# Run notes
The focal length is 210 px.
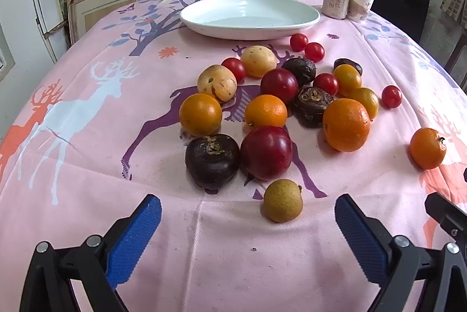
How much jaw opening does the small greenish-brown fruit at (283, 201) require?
Approx. 26 mm.

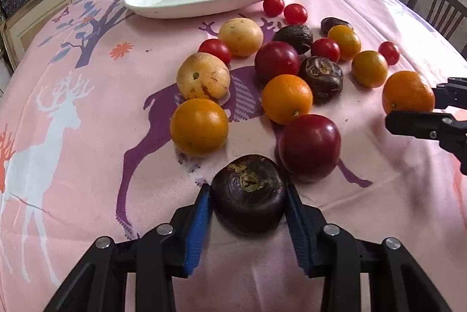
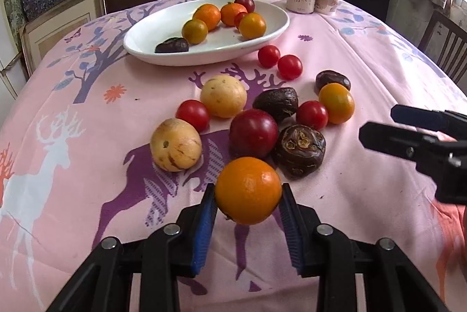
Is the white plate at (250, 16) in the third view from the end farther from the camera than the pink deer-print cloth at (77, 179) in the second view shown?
Yes.

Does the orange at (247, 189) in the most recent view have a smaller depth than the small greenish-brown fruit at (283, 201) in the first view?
Yes.

